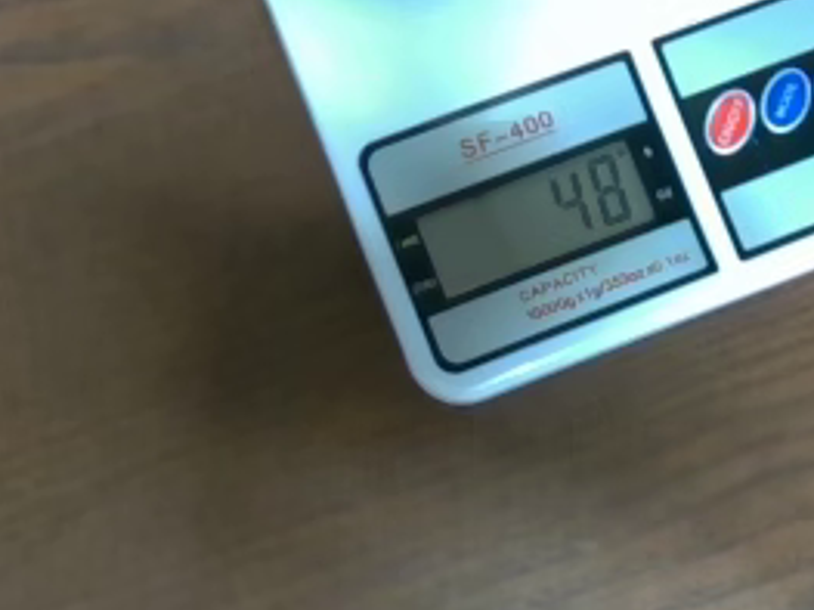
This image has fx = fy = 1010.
Operator: Jaw opening for the display at (x=555, y=212)?
Robot: 2 centimeters
Operator: What length does the display at (x=555, y=212) have?
Robot: 5 centimeters
